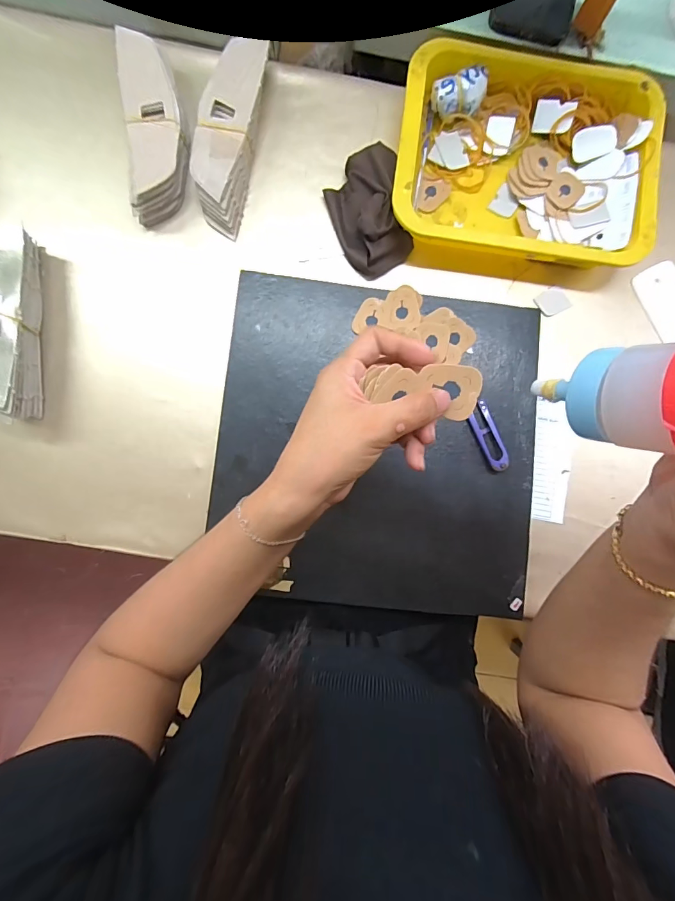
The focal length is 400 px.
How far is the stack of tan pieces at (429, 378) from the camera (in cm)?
24.4
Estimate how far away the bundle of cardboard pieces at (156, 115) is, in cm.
39.1
